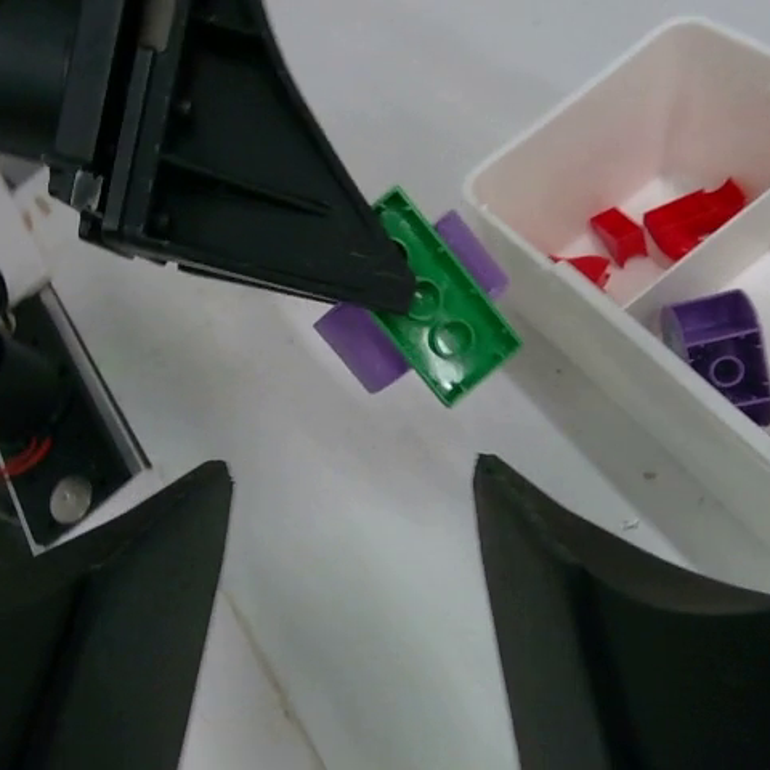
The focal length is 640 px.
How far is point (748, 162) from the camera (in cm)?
31.2
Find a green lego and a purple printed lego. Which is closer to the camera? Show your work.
Green lego: at (454, 337), depth ≈ 19.8 cm
Purple printed lego: at (714, 332), depth ≈ 26.6 cm
Compare the depths: 19.8 < 26.6
Answer: green lego
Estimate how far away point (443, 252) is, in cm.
19.3
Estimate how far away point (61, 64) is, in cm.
16.4
